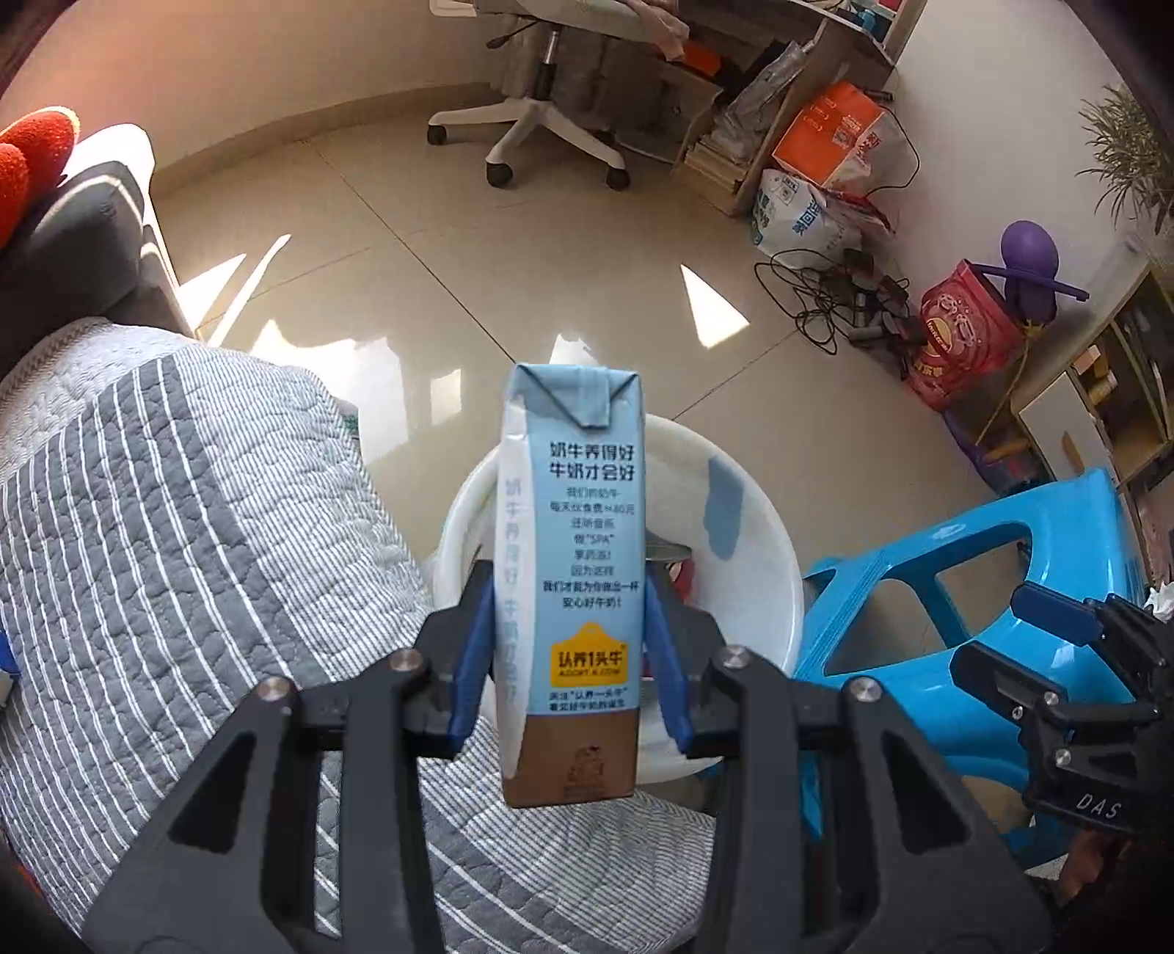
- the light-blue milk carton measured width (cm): 3.7
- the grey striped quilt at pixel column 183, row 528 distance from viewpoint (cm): 18.6
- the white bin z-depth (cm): 24.2
